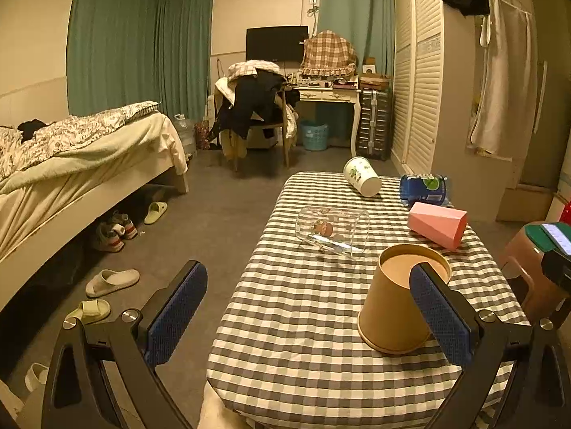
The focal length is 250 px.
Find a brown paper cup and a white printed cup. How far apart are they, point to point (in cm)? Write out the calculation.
Brown paper cup: at (391, 304), depth ≈ 19.2 cm
White printed cup: at (362, 176), depth ≈ 52.9 cm
Difference across the image ≈ 14.0 cm
Depth difference = 52.9 - 19.2 = 33.7 cm
Total distance = sqrt(difference across the image^2 + depth difference^2) = sqrt(14.0^2 + 33.7^2) = 36.5 cm
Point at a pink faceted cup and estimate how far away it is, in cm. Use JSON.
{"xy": [438, 224], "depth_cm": 35.5}
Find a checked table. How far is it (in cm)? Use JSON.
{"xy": [301, 320], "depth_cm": 24.9}
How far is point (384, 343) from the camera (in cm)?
20.4
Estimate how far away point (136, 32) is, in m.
2.121
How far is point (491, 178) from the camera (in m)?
1.253
